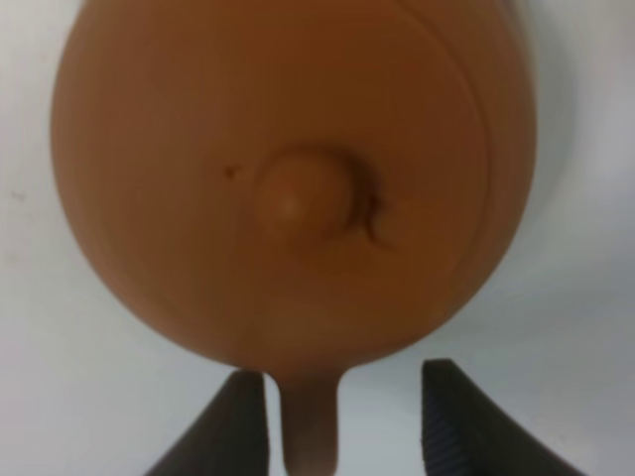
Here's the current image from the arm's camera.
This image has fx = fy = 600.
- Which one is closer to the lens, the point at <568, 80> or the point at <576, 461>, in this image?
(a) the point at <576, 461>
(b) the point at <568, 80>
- (b) the point at <568, 80>
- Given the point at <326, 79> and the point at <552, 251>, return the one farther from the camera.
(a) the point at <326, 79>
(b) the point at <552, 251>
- (b) the point at <552, 251>
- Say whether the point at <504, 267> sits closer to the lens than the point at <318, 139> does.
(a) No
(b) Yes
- (a) No
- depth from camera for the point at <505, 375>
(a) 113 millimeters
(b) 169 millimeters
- (b) 169 millimeters
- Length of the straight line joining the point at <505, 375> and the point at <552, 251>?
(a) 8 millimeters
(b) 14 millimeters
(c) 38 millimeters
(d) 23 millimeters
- (c) 38 millimeters
